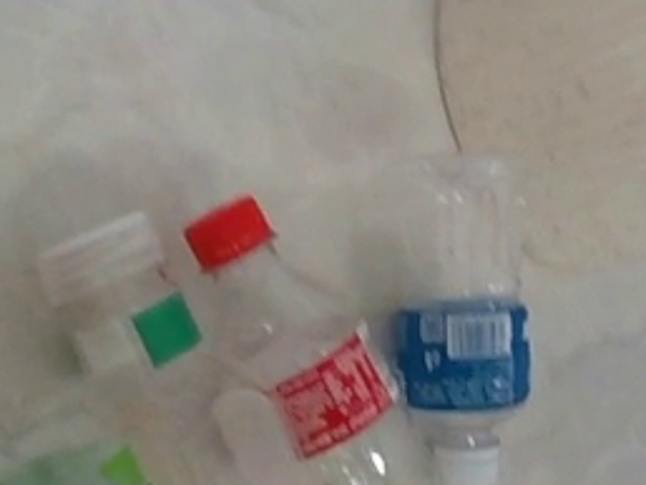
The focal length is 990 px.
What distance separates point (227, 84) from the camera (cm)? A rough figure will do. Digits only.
44
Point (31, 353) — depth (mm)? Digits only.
334
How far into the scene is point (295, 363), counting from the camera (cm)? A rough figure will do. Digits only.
35
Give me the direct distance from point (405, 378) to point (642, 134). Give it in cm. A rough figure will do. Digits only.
17
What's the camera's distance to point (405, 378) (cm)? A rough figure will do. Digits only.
46
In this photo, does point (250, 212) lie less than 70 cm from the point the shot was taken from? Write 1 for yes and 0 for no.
1
